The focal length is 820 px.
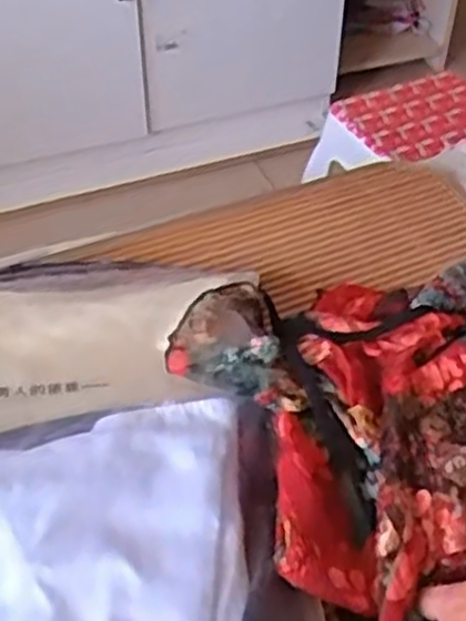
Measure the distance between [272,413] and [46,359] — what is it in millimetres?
170

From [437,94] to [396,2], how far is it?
68.3cm

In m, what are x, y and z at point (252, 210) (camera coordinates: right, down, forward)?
(0.018, -0.090, 0.722)

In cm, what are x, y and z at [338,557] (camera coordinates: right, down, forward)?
(6.4, 14.6, 50.3)

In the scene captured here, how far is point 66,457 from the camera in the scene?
1.702ft

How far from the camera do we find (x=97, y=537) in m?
0.478

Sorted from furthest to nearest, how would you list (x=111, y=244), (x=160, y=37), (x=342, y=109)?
(x=160, y=37) > (x=342, y=109) > (x=111, y=244)

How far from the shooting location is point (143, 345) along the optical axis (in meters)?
0.611

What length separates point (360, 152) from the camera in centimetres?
120.1

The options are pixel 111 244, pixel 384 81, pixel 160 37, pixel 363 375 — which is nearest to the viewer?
pixel 363 375

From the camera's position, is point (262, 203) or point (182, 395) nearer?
point (182, 395)

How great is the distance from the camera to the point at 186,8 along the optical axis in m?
1.376

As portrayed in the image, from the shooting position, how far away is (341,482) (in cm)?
52.5

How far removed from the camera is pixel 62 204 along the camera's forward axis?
1508 mm

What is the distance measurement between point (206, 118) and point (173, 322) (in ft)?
3.240

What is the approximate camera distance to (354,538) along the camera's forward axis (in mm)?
513

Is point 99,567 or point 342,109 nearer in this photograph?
point 99,567

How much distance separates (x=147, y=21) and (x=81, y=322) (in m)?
0.885

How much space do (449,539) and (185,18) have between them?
1111 millimetres

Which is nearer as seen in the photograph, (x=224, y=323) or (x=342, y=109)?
(x=224, y=323)

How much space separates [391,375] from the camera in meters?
0.539

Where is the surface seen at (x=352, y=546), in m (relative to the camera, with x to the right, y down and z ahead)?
(0.073, 0.141, 0.507)

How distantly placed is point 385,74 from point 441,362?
1.345 m
